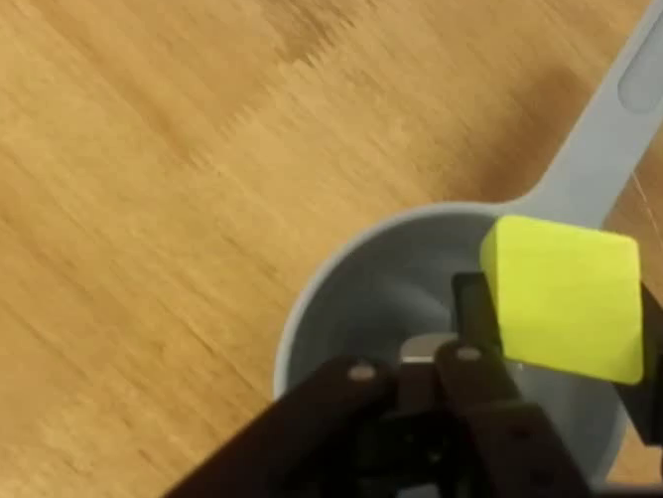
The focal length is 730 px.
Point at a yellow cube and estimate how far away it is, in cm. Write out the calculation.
Location: (569, 301)
Endpoints: (488, 284), (643, 313)
Size in pixels = √((643 − 488)² + (313 − 284)²) = 158 px
Real size ≈ 3.2 cm
Depth = focal length × real size ÷ size in pixels = 730 × 3.2 ÷ 158 = 14.8 cm
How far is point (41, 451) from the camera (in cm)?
21.2
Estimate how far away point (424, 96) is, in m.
0.238
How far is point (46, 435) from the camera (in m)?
0.212
